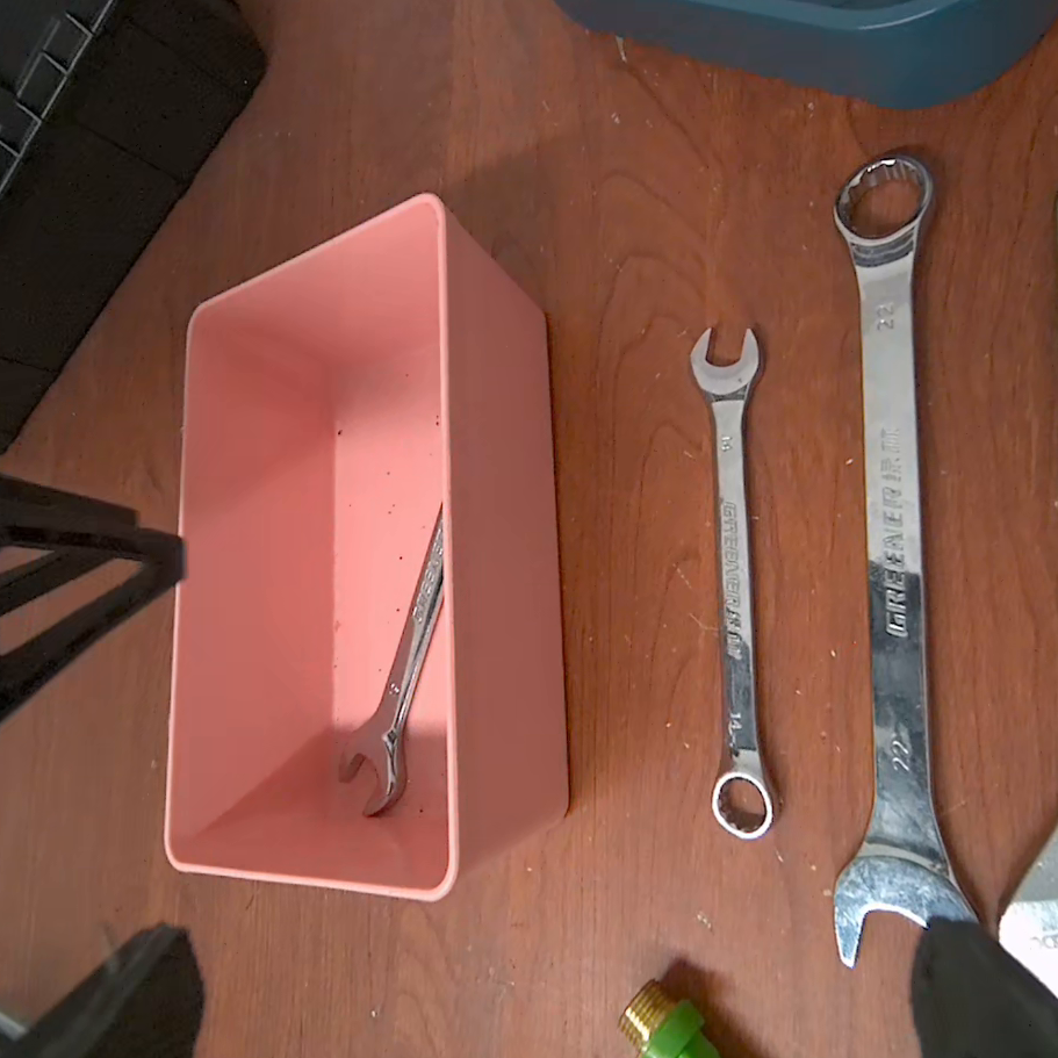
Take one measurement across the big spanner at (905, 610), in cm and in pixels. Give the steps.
Physical size ≈ 24.0 cm
Opposite edges: (905, 157), (905, 918)
Apparent size = 918 − 157 = 761 px
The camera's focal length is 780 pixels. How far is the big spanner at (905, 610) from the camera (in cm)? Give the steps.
Depth = focal length × physical size / apparent size = 780 × 24.0 / 761 = 24.6 cm
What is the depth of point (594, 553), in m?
0.329
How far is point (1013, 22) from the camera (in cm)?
23.8
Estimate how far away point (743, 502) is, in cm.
29.5
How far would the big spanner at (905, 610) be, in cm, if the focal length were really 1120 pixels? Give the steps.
Depth = focal length × physical size / apparent size = 1120 × 24.0 / 761 = 35.3 cm
